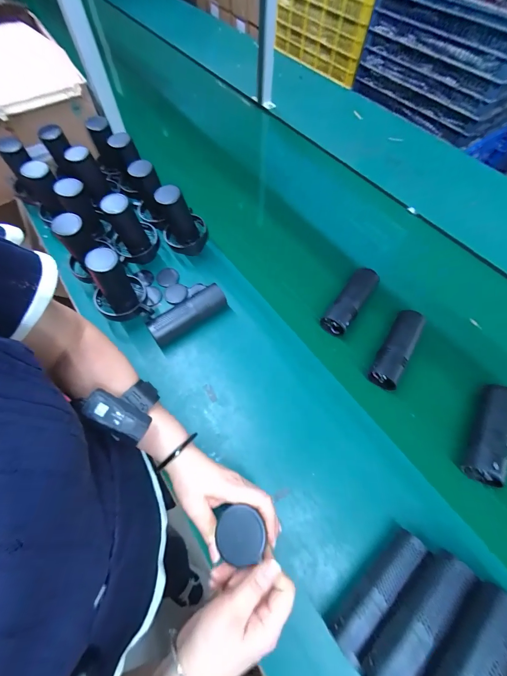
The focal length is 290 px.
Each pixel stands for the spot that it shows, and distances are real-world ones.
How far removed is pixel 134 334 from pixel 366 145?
97.4cm

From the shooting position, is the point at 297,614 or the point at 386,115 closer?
the point at 297,614

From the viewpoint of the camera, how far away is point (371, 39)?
1.290 meters

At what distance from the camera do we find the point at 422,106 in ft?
4.178

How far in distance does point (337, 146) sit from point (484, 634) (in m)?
1.162

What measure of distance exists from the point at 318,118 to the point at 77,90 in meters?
0.714

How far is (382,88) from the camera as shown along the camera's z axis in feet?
4.484

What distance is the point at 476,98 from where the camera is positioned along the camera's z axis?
3.949ft

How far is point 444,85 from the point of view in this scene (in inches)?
47.75

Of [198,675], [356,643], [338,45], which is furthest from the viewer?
[338,45]

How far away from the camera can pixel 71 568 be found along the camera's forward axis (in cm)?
21.0

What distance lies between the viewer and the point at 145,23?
1291mm

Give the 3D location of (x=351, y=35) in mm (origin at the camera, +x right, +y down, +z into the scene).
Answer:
(483, -1517, 1349)

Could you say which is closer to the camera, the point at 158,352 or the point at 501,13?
the point at 158,352

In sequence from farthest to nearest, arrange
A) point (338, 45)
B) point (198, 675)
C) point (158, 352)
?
point (338, 45)
point (158, 352)
point (198, 675)

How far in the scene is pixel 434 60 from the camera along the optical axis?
117.8 centimetres

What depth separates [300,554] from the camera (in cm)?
46.4

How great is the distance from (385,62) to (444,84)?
12.42 inches

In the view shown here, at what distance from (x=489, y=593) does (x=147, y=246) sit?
771 mm

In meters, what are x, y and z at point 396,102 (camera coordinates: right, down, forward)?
(0.684, -1.145, 1.337)

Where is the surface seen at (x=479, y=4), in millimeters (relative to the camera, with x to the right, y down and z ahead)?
(817, -1213, 982)

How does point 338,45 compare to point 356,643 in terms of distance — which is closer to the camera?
point 356,643

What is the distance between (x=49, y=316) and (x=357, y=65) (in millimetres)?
1947
